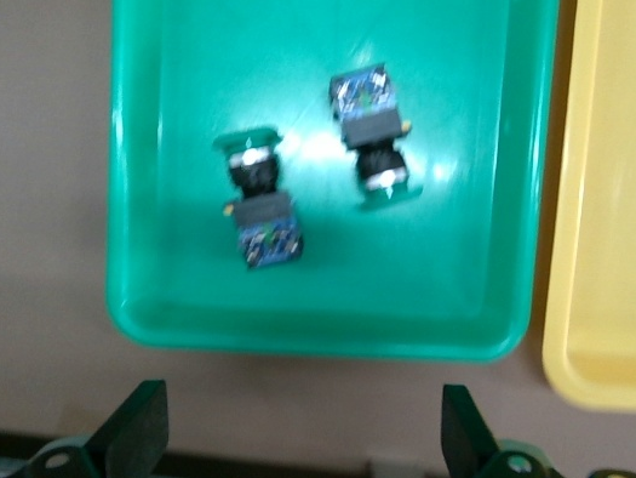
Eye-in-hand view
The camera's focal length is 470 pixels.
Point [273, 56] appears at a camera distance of 29cm.
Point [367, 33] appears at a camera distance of 28cm.
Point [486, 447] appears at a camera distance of 11cm.
